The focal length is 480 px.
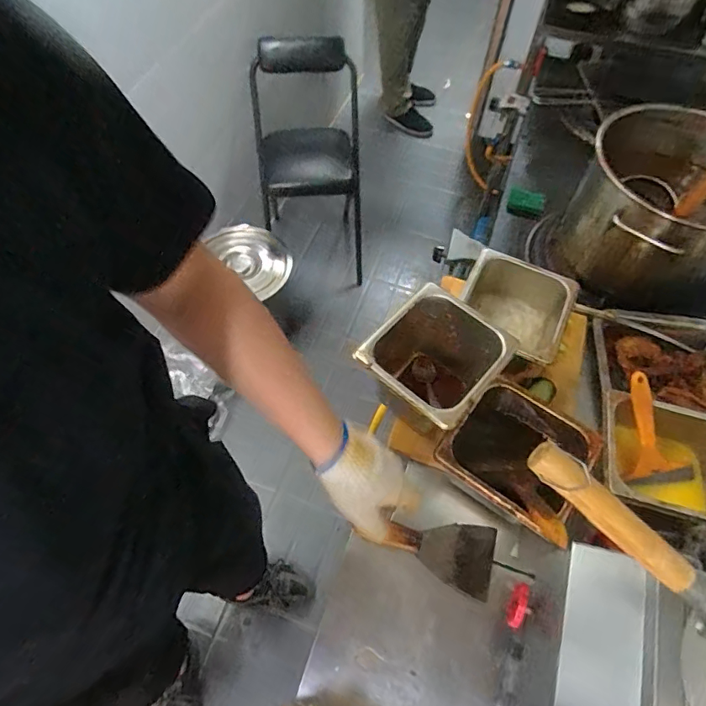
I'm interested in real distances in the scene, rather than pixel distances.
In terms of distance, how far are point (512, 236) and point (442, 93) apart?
1.55m

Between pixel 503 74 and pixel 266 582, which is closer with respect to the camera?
pixel 266 582

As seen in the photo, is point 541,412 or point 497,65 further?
point 497,65

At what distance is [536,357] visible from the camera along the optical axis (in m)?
0.67

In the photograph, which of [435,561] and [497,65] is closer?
[435,561]

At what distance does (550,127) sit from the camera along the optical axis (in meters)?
1.19

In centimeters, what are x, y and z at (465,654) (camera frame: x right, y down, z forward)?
(13.9, 37.4, 60.0)

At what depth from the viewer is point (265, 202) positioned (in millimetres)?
1663

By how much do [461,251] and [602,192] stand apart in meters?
0.32

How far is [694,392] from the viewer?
0.72 m

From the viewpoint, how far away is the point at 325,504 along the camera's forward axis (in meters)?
1.47

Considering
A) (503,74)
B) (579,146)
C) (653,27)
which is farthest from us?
(503,74)

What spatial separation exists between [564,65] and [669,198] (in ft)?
2.45

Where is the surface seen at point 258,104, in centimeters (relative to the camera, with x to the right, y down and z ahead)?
(-30.2, -79.2, 154.0)

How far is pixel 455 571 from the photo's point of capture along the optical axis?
64.7cm

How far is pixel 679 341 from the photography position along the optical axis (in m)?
0.81

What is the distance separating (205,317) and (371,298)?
1357 mm

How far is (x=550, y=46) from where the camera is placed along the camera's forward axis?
4.564 ft

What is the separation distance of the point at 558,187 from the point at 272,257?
2.725ft

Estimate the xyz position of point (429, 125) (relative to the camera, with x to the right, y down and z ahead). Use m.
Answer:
(0.345, -1.021, 2.168)

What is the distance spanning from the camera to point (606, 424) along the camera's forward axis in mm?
633

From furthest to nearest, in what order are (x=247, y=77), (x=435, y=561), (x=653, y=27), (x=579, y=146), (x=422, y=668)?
(x=247, y=77), (x=653, y=27), (x=579, y=146), (x=435, y=561), (x=422, y=668)

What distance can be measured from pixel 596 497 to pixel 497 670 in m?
0.36
